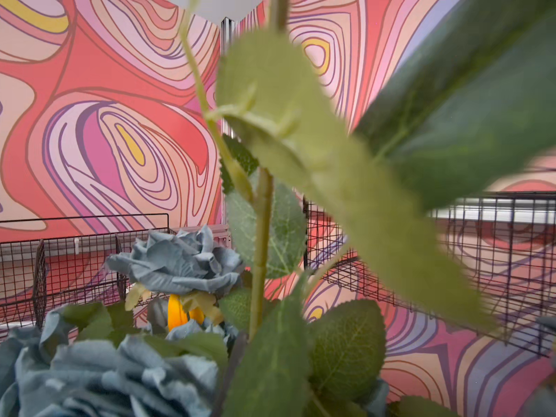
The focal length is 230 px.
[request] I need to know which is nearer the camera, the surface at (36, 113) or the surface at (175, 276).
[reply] surface at (175, 276)
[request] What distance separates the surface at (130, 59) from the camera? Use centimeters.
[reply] 52.2
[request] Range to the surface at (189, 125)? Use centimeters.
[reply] 62.4
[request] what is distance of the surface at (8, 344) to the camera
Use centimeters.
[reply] 10.4
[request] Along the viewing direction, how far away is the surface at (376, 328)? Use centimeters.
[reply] 12.1
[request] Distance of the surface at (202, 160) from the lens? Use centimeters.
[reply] 65.2
